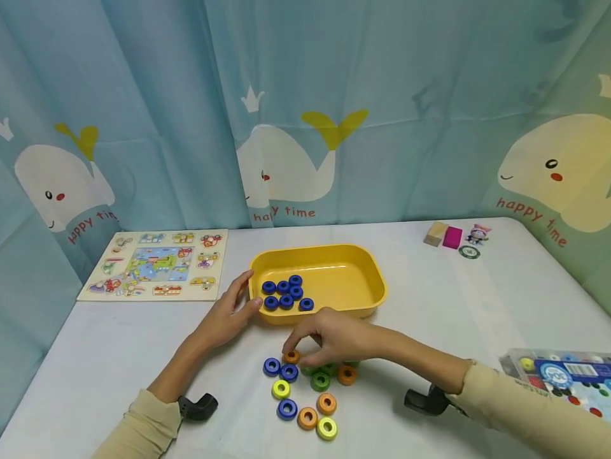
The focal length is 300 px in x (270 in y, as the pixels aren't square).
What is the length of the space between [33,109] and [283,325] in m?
0.65

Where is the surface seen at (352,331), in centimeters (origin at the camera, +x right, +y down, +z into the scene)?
(6.1, 15.0, 41.4)

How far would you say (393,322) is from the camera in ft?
1.84

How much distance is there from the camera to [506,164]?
725mm

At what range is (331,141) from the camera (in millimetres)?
596

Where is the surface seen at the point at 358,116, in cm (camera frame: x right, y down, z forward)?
(9.5, -22.8, 57.1)

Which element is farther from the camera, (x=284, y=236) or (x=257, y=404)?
(x=284, y=236)

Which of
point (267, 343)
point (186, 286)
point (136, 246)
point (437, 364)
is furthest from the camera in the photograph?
point (136, 246)

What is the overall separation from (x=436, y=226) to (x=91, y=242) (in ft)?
2.82

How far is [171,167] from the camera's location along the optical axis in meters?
0.61

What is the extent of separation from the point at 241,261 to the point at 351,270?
0.771 ft

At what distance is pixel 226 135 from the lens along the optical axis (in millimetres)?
588

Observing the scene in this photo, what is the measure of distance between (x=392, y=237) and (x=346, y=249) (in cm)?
18.2

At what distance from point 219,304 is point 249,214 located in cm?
28.2

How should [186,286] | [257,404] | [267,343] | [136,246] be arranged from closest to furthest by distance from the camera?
[257,404], [267,343], [186,286], [136,246]

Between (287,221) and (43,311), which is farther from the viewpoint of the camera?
(287,221)

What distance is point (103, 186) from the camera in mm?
641

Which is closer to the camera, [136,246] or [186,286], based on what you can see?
[186,286]

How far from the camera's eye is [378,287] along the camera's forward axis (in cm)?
60.6

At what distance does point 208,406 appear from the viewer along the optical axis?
43.3 centimetres

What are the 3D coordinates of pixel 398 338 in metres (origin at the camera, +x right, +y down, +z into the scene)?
(0.118, 0.157, 0.414)

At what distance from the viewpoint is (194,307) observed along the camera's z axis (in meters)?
0.58

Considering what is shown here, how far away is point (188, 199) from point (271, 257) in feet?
0.84
